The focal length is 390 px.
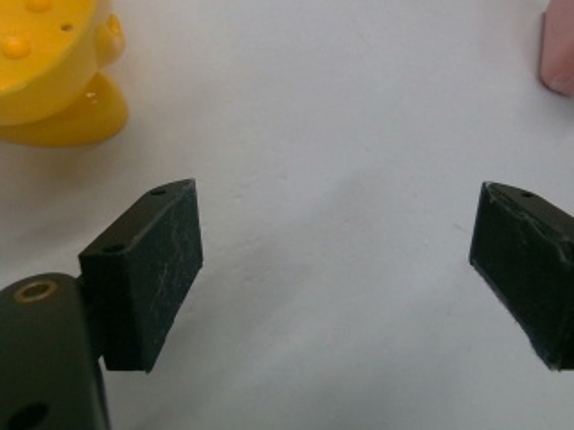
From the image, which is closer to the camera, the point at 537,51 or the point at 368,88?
the point at 368,88

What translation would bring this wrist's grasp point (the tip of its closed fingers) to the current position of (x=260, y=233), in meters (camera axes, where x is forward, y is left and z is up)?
(0.037, 0.021, -0.011)

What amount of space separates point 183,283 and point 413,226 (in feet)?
0.316

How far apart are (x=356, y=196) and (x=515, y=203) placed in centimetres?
7.3

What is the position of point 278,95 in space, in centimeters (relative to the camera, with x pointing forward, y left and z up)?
(17.2, 0.3, 5.2)

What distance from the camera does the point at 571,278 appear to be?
6.9cm

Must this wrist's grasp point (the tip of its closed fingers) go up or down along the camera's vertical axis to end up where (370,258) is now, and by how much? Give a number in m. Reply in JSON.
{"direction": "down", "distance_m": 0.021}

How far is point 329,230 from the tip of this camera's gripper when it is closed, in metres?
0.044

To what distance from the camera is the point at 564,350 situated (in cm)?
7.3

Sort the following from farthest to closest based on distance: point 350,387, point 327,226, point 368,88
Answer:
point 368,88 → point 327,226 → point 350,387

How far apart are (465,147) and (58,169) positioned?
0.555 feet

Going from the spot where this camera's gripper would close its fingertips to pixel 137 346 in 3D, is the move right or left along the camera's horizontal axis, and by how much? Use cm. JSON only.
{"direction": "left", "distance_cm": 4.1}

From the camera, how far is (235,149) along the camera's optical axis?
0.157 m

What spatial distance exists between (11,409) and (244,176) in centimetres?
11.1

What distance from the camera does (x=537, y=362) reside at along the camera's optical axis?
140 mm

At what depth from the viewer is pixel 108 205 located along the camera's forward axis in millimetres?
141

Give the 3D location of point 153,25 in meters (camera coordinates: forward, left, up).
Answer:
(0.176, 0.059, 0.084)

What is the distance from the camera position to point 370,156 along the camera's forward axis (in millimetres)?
166

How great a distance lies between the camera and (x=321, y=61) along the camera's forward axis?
0.184m

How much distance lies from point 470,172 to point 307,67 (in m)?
0.090

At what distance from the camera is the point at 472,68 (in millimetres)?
201

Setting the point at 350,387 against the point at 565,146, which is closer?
the point at 350,387

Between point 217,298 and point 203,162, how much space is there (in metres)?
0.053

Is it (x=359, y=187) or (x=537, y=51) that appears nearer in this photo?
(x=359, y=187)

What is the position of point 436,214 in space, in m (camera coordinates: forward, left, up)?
(0.160, -0.063, 0.000)

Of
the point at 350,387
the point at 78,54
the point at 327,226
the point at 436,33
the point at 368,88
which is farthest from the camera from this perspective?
the point at 436,33

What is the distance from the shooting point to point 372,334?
0.443ft
